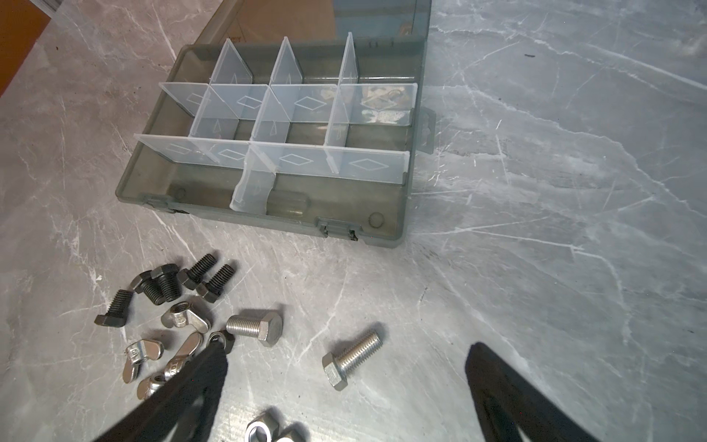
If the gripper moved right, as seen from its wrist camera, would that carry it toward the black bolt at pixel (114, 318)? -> No.
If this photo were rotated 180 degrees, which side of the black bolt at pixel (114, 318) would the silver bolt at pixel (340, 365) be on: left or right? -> Left.
